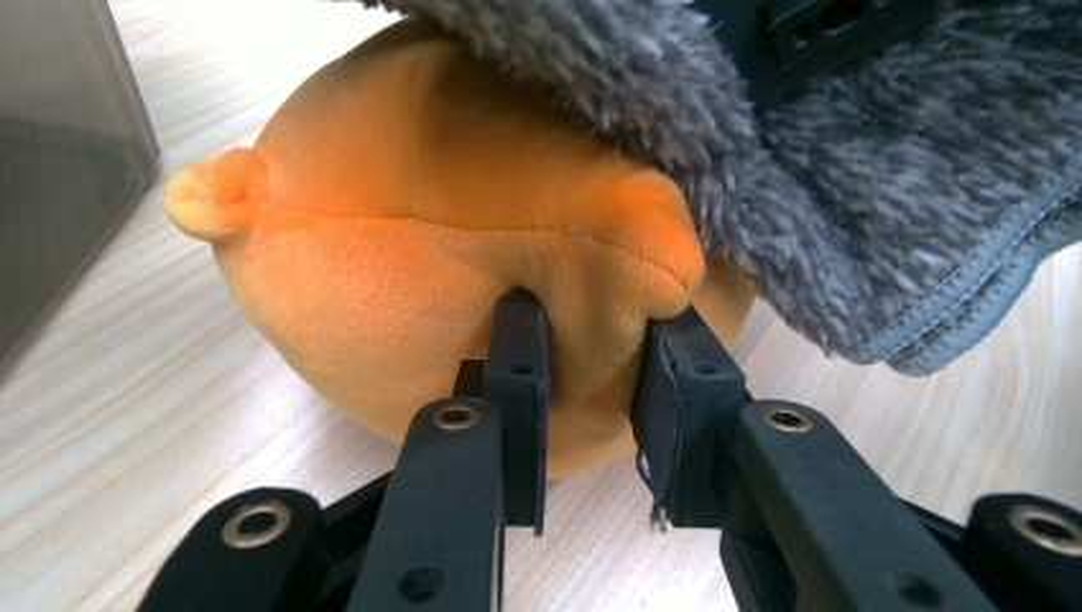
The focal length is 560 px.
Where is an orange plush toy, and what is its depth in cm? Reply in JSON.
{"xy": [435, 307], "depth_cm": 9.7}
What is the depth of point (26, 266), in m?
0.164
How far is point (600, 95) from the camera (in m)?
0.085
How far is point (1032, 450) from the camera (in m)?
0.202
